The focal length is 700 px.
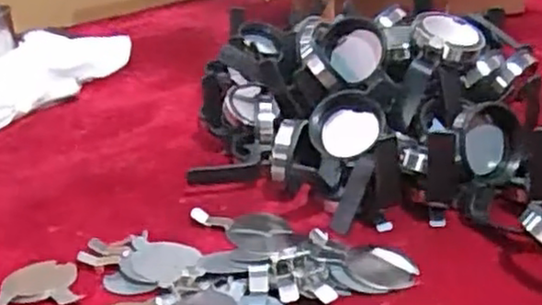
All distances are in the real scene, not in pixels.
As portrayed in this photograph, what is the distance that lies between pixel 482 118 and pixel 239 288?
10.84 inches

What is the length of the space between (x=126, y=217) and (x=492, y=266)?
13.05 inches

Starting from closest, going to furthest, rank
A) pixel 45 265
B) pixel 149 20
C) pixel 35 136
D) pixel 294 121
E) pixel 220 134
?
1. pixel 45 265
2. pixel 294 121
3. pixel 220 134
4. pixel 35 136
5. pixel 149 20

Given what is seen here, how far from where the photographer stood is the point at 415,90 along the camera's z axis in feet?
2.259

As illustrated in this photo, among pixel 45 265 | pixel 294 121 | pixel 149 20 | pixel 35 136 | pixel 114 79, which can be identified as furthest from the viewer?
pixel 149 20

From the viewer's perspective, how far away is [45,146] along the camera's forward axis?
88.5 cm

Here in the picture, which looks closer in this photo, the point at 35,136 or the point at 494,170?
the point at 494,170

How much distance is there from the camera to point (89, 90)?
1075 mm

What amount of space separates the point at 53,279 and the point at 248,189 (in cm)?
20.7

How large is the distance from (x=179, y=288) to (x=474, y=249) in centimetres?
24.2

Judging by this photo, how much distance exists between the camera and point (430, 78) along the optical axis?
68.1 centimetres

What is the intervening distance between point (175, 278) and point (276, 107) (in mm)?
266

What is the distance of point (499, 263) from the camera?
1.833 ft

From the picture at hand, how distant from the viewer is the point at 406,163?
635mm

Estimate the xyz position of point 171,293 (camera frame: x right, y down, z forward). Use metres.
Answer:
(-0.074, 0.105, 0.534)

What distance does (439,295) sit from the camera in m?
0.533

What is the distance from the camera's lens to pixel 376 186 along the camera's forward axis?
0.626m

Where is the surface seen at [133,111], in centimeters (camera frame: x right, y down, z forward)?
(-18.9, -5.7, 97.6)

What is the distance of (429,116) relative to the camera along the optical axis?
0.719 meters

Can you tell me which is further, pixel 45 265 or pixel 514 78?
pixel 514 78

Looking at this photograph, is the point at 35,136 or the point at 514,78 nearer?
the point at 514,78

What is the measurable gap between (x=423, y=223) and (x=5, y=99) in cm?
64.1

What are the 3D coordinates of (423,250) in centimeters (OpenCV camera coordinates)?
(12.8, 8.2, 59.5)
